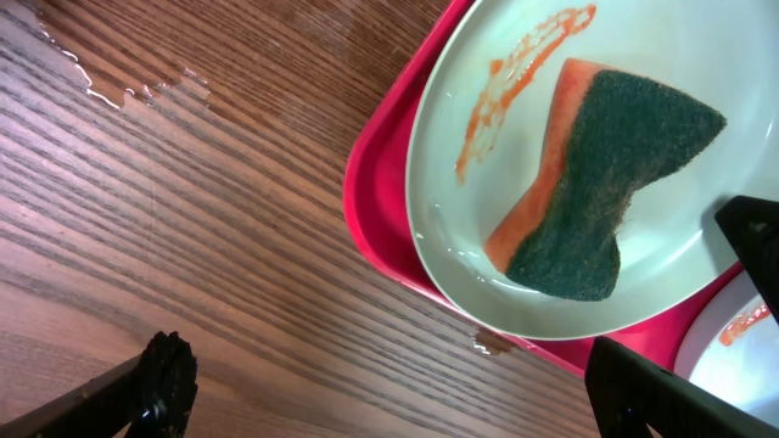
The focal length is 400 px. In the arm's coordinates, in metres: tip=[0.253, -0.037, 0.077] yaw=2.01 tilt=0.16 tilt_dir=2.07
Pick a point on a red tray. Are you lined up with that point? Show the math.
Red tray: pixel (374, 180)
Going straight down, the gripper lands at: (360, 228)
Offset right in the image ~ 0.008 m
Offset up in the image ~ 0.016 m
Image right, in the arm's axes = (cos(yaw), sin(yaw)) = (cos(2.01), sin(2.01)) = (-0.425, 0.905)
Image up, in the arm's axes = (-sin(yaw), cos(yaw)) = (-0.905, -0.425)
Move = offset right * image right + offset up * image up = 0.008 * (-0.425, 0.905) + 0.016 * (-0.905, -0.425) = (-0.018, 0.000) m
New position = tip + move = (0.253, -0.037) + (-0.018, 0.000) = (0.235, -0.037) m
Length of the move = sqrt((-0.018)**2 + 0.000**2) = 0.018 m
Lined up (within 0.02 m)? 0.018 < 0.02, so yes
